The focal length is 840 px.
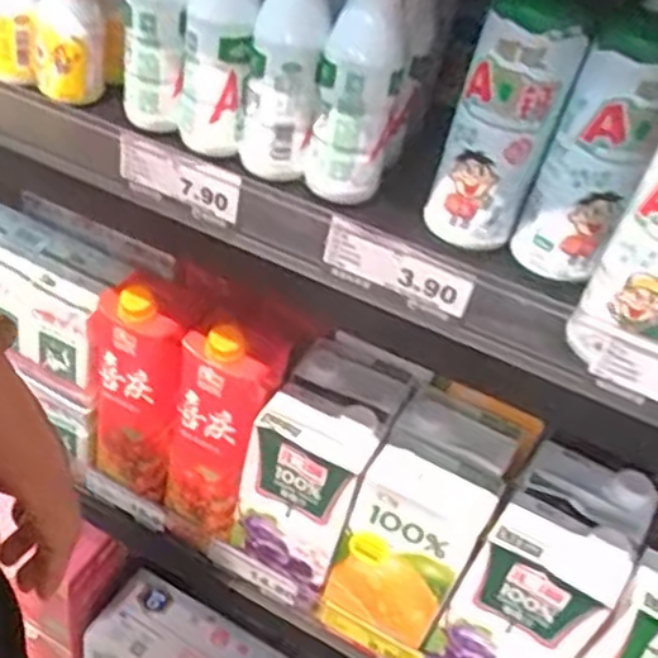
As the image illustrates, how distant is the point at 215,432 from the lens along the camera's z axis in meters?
0.663

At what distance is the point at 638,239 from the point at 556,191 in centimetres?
8.7

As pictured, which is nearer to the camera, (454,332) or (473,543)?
(454,332)

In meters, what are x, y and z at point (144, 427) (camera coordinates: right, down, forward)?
(-0.157, 0.083, 0.695)

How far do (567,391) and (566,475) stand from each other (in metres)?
0.180

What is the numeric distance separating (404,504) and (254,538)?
156mm

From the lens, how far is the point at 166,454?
0.703 m

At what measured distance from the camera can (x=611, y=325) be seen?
1.539 feet

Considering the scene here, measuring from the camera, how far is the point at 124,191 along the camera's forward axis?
569 mm

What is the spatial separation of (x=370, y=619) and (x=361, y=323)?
291mm

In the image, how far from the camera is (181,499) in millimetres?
724

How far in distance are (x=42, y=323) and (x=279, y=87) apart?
0.290 m

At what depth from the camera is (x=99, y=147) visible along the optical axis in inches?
22.05

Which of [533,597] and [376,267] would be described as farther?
[533,597]

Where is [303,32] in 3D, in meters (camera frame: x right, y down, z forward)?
(-0.018, -0.176, 0.532)

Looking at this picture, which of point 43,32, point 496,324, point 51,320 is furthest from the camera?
point 51,320

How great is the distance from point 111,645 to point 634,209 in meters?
0.699

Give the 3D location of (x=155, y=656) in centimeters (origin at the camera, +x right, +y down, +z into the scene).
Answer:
(-18.8, 35.7, 86.1)

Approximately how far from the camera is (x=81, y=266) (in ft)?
2.346

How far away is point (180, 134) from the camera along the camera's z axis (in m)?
0.604

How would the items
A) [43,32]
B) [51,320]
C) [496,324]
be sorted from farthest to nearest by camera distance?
1. [51,320]
2. [43,32]
3. [496,324]

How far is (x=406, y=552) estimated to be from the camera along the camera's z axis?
635 millimetres
